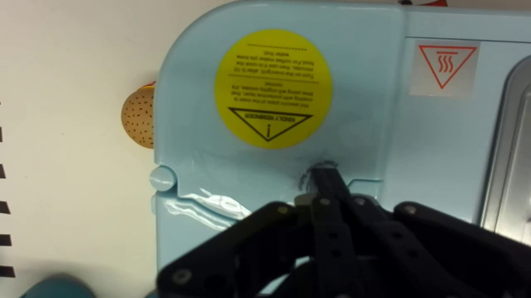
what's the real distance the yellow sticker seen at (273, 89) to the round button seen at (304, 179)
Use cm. 5.5 centimeters
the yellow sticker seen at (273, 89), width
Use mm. 65 millimeters
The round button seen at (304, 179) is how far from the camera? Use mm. 177 millimeters
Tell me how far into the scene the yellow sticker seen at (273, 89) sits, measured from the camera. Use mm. 166 millimeters
